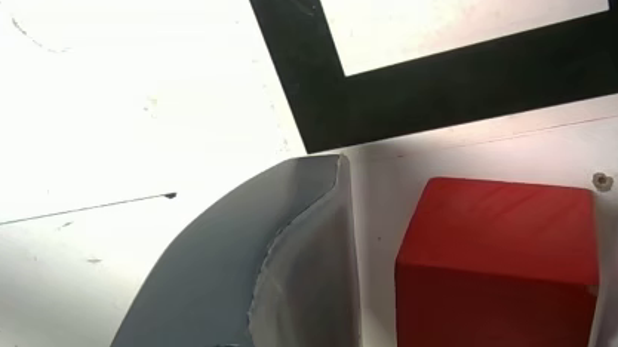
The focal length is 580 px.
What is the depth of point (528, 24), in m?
0.126
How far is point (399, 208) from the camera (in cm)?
16.0
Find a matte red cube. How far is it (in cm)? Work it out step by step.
Position in the image: (497, 261)
Opposite edges: (396, 279), (596, 294)
Size in the image = √((596 − 396)² + (294 − 279)²) = 201 px
Real size ≈ 4.0 cm
Distance from the camera = focal length × real size / size in the image = 580 × 4.0 / 201 = 11.5 cm
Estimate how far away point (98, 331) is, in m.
0.237
